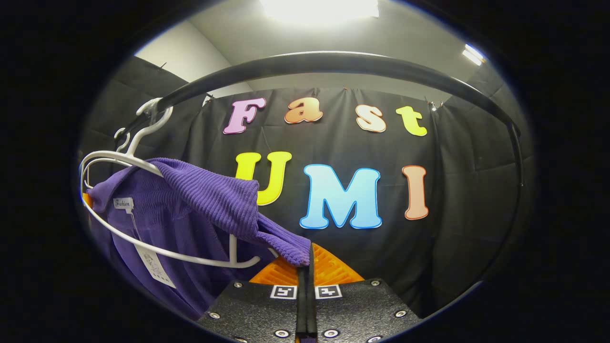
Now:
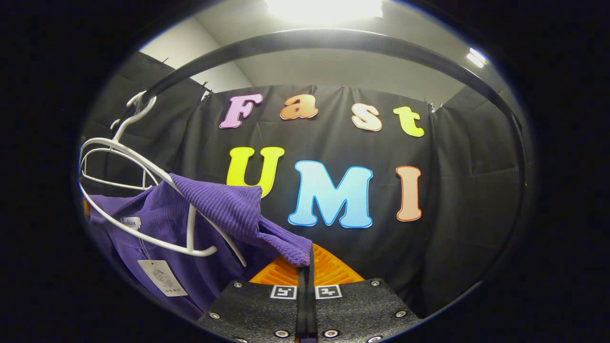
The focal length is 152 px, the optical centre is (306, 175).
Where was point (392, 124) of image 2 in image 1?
[395, 124]
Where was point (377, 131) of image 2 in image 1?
[382, 132]
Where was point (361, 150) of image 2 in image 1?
[367, 152]
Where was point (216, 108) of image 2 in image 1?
[218, 113]
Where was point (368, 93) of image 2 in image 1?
[370, 94]
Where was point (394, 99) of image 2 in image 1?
[396, 99]
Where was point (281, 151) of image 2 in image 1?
[288, 155]
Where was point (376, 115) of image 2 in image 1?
[380, 116]
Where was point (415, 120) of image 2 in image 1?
[418, 119]
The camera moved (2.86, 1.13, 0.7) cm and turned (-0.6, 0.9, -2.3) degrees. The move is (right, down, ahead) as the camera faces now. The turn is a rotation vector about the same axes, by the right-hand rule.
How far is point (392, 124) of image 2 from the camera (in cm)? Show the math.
Match in image 1: (395, 124)
Lens distortion: too large to triangulate
Estimated depth: about 74.3 cm
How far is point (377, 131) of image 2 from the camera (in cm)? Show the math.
Match in image 1: (382, 132)
Lens distortion: too large to triangulate
Estimated depth: about 73.1 cm
